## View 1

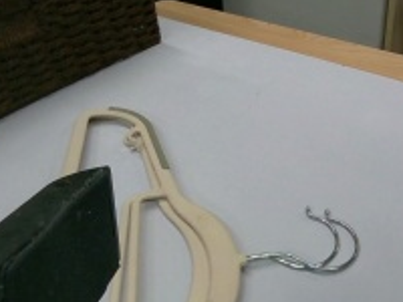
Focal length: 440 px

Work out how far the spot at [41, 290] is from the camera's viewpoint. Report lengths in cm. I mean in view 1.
About 7.2cm.
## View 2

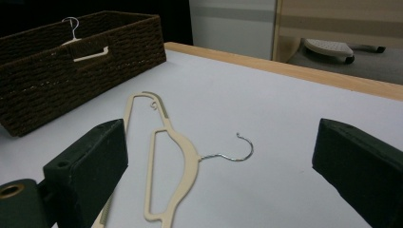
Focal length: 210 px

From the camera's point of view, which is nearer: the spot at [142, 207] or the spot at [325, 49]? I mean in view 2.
The spot at [142, 207].
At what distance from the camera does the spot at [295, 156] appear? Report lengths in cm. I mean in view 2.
About 27.7cm.
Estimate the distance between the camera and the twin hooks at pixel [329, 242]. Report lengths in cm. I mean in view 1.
About 28.8cm.
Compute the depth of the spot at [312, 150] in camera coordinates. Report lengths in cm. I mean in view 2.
About 28.1cm.
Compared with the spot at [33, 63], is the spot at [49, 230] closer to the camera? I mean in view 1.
Yes.
